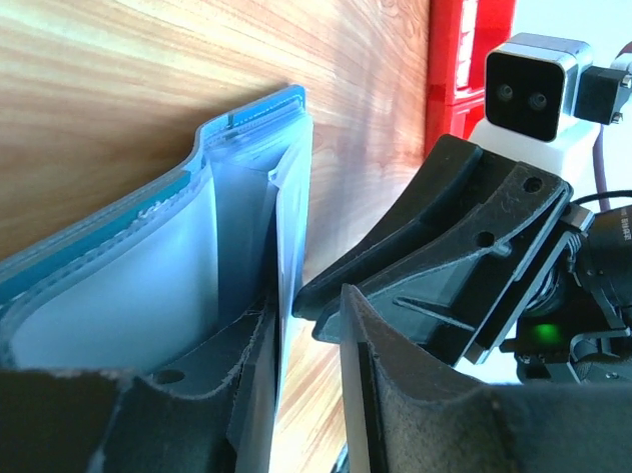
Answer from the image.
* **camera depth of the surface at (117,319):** 3.5 inches
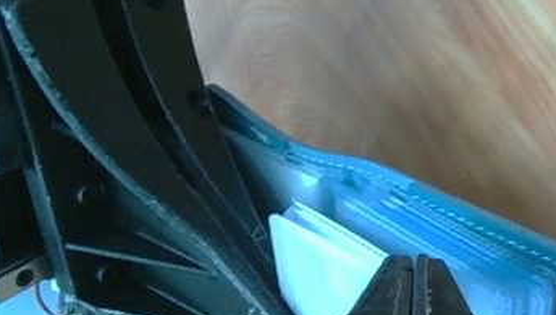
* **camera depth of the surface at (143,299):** 8.9 inches
